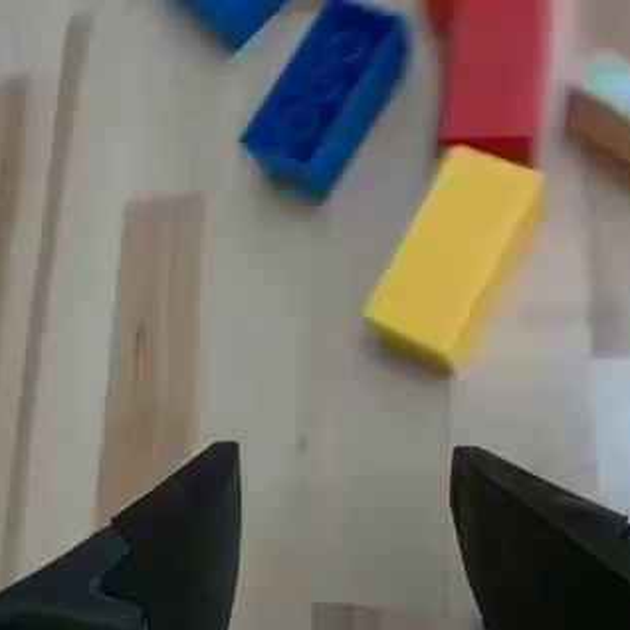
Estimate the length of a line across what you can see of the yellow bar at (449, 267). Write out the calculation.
True size: about 6.2 cm
Edges: (407, 350), (504, 162)
Size in pixels = sqrt((504 - 407)^2 + (350 - 162)^2) = 212 px
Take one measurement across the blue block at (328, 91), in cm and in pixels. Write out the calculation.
True size: about 3.7 cm
Edges: (287, 65), (374, 120)
Size in pixels = sqrt((374 - 287)^2 + (120 - 65)^2) = 103 px
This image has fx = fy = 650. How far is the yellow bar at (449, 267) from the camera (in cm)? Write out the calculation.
Depth = focal length * true size / size in pixels = 650 * 6.2 / 212 = 19.0 cm
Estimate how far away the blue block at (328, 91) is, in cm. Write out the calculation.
Depth = focal length * true size / size in pixels = 650 * 3.7 / 103 = 23.3 cm
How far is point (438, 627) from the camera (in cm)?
19.9
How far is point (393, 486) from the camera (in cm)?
21.2
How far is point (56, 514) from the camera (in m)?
0.26
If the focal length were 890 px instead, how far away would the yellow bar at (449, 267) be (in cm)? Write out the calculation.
Depth = focal length * true size / size in pixels = 890 * 6.2 / 212 = 26.0 cm
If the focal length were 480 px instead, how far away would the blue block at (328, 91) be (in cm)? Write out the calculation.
Depth = focal length * true size / size in pixels = 480 * 3.7 / 103 = 17.2 cm
